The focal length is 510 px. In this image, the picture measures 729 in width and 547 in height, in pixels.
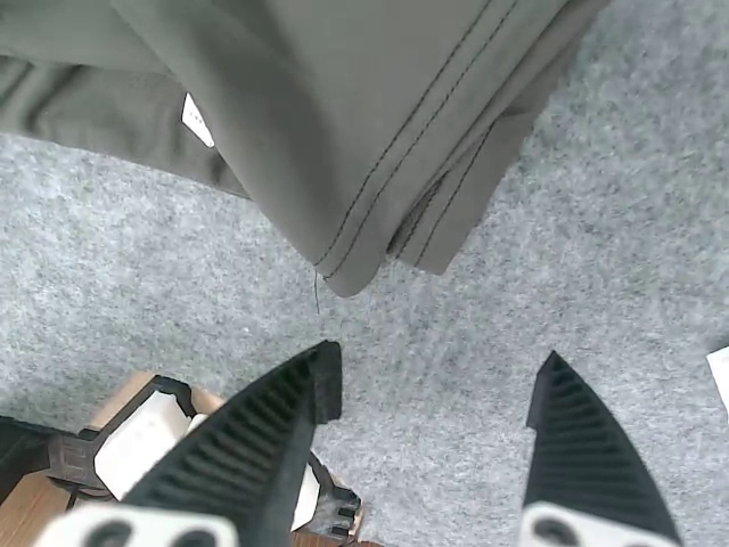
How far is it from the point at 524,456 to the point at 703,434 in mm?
78

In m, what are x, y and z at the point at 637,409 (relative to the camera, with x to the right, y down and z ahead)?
(0.114, 0.059, 0.225)

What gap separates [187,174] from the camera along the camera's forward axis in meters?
0.188

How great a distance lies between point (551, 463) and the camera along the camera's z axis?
9.0 centimetres

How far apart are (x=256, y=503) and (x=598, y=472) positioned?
0.057 metres

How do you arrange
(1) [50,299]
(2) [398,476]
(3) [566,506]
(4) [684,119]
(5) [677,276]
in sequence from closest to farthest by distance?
1. (3) [566,506]
2. (4) [684,119]
3. (5) [677,276]
4. (1) [50,299]
5. (2) [398,476]

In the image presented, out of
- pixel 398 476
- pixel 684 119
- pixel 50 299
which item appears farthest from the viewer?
pixel 398 476

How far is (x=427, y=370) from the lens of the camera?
0.733ft

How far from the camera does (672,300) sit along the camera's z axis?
0.197 meters

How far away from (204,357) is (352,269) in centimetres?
8.3

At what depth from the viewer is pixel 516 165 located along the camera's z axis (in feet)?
0.579

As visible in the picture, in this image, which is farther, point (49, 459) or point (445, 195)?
point (49, 459)

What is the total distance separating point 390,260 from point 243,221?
58mm

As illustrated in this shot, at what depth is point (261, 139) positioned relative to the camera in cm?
16.8

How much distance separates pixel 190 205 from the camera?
7.65 inches

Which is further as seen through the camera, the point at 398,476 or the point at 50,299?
the point at 398,476

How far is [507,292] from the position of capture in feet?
0.659

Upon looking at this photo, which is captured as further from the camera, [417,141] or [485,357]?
[485,357]

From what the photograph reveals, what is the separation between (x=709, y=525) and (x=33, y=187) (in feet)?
1.125

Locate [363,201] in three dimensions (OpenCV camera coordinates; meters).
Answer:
(-0.004, -0.026, 0.184)

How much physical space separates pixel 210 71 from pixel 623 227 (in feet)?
0.488

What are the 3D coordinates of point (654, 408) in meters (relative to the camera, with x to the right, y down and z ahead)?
(0.121, 0.058, 0.224)

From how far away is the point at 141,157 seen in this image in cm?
18.6
